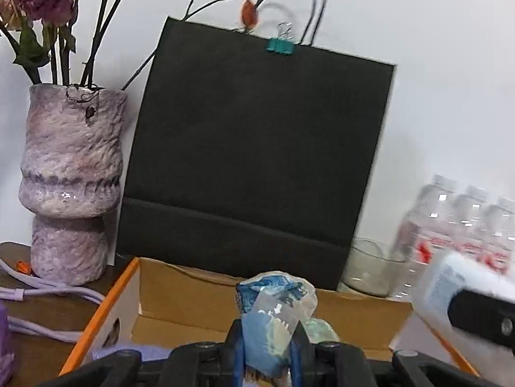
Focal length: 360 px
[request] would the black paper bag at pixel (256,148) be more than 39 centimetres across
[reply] No
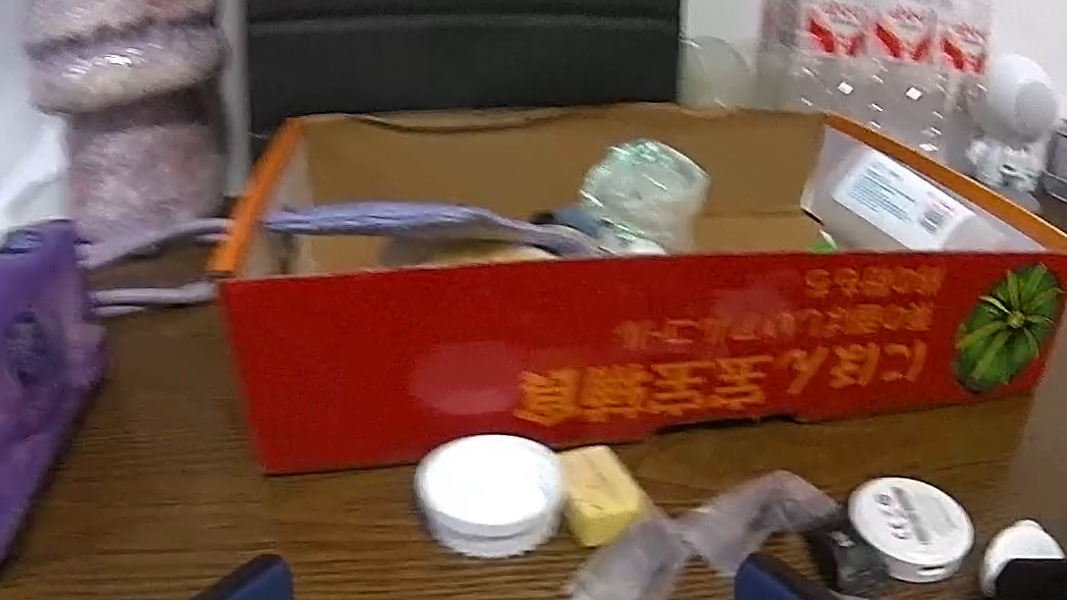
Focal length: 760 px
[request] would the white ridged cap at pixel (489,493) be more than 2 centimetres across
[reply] Yes
